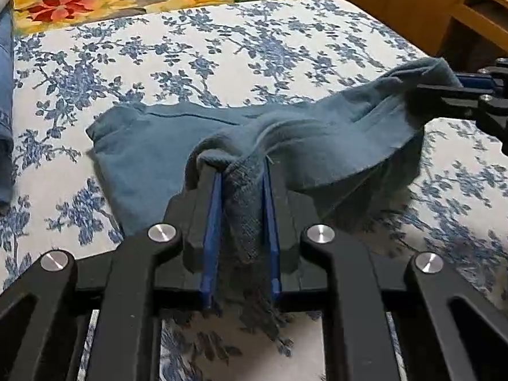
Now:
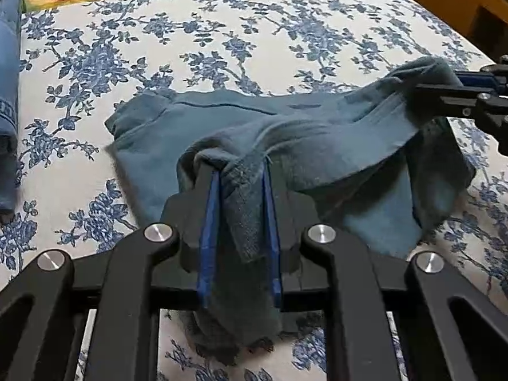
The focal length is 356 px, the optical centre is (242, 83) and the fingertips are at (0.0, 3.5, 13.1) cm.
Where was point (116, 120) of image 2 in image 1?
[95, 128]
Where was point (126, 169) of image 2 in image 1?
[103, 168]
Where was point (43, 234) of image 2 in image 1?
[35, 222]
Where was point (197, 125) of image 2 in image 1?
[163, 131]
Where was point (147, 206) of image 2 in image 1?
[119, 197]
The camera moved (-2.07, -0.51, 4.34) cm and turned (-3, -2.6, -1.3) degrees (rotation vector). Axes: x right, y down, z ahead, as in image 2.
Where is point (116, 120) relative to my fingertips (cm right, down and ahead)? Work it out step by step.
In image 1: (95, 128)
Lens distortion: too large to triangulate
Depth by eye ≈ 21.4 cm
Right of the camera ≈ -8.0 cm
Down from the camera ≈ 2.4 cm
From the fingertips = (right, down, depth) - fingertips = (-8.0, 2.4, 21.4) - (0.0, 3.5, 13.1) = (-8.0, -1.1, 8.3) cm
Is that point where the fingertips would close? no
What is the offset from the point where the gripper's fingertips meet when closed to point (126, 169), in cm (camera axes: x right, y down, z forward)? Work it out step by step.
In image 1: (103, 168)
Lens distortion: too large to triangulate
Depth by eye ≈ 19.5 cm
Right of the camera ≈ -6.8 cm
Down from the camera ≈ 5.0 cm
From the fingertips = (right, down, depth) - fingertips = (-6.8, 5.0, 19.5) - (0.0, 3.5, 13.1) = (-6.8, 1.5, 6.4) cm
Is that point where the fingertips would close? no
